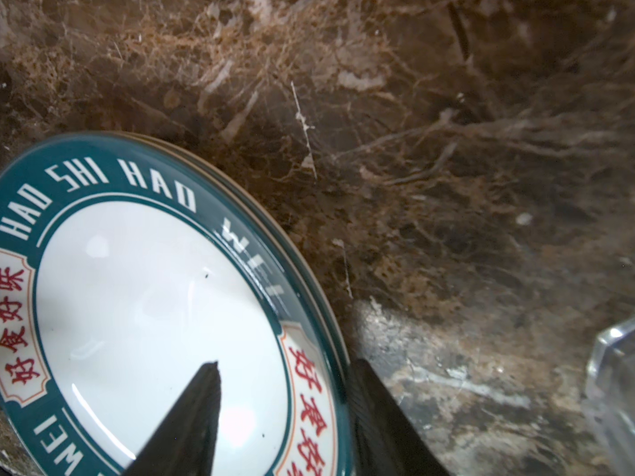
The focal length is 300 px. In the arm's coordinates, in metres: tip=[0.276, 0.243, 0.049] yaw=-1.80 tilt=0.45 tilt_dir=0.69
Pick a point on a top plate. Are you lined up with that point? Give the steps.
Top plate: at (135, 278)
Going straight down, the gripper lands at: (295, 350)
Gap right in the image ≈ -0.082 m
Gap up in the image ≈ 0.010 m
Image right, in the arm's axes = (cos(yaw), sin(yaw)) = (cos(-1.80), sin(-1.80)) = (-0.227, -0.974)
Image up, in the arm's axes = (-sin(yaw), cos(yaw)) = (0.974, -0.227)
Move = gap right × image right + gap up × image up = -0.082 × (-0.227, -0.974) + 0.010 × (0.974, -0.227) = (0.028, 0.078) m
Goal = tip + move = (0.276, 0.243) + (0.028, 0.078) = (0.304, 0.321) m
Distance to move = √(0.028² + 0.078²) = 0.083 m
Lined up (within 0.02 m)? 0.083 ≥ 0.02, so no
